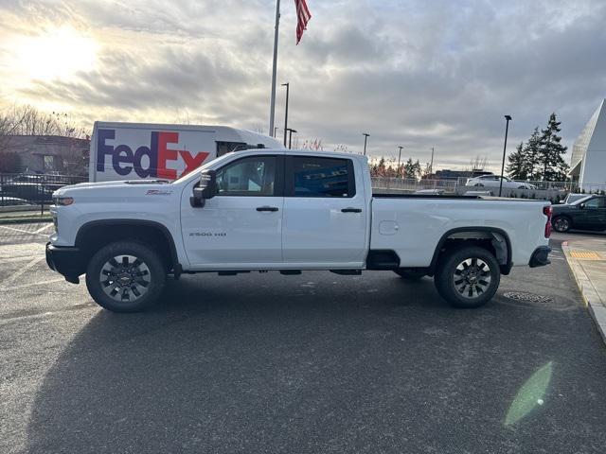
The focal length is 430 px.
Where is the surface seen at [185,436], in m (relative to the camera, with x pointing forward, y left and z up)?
(2.84, 0.78, -1.38)

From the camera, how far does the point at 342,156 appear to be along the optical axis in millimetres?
5594

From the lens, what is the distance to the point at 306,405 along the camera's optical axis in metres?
3.27

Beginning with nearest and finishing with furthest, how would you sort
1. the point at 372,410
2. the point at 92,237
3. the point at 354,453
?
the point at 354,453 → the point at 372,410 → the point at 92,237

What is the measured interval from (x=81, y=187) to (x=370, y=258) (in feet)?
12.0

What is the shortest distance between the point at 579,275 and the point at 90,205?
8.27 metres

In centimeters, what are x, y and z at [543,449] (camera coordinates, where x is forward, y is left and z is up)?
(280, -156, -145)

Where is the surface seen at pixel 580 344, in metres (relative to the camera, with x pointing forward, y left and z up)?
(4.68, -3.01, -1.28)

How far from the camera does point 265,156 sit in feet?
17.6

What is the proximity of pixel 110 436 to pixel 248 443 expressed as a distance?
90 cm

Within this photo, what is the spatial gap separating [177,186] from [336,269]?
2232 mm

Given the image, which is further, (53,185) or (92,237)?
(53,185)

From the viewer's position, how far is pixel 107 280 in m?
5.15

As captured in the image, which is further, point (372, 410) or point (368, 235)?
point (368, 235)

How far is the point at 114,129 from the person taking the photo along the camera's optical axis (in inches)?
486

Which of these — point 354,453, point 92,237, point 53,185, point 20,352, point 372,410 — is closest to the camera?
point 354,453

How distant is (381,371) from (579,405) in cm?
155

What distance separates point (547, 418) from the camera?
3.18m

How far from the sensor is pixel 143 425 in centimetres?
295

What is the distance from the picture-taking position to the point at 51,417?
9.84ft

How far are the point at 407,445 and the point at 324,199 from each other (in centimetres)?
315

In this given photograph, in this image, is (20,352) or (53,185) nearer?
(20,352)

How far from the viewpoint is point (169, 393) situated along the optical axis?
3385mm
